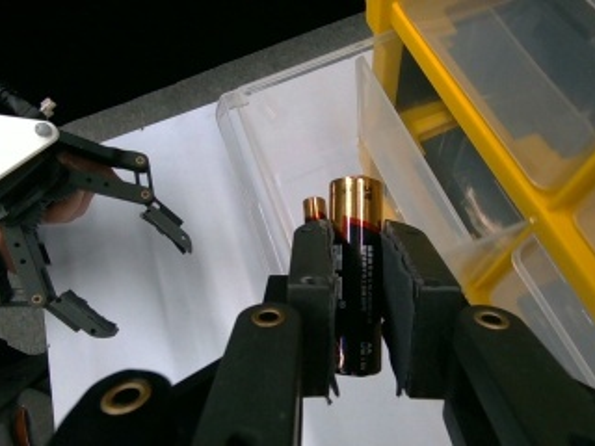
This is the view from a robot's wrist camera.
distance from camera to the open drawer at (294, 121)	0.240 m
distance between the open drawer at (294, 121) and the point at (207, 350)	0.212 m
closest between the point at (417, 69) and the point at (229, 287)	the point at (417, 69)
the point at (151, 64) depth estimate	1.137 m
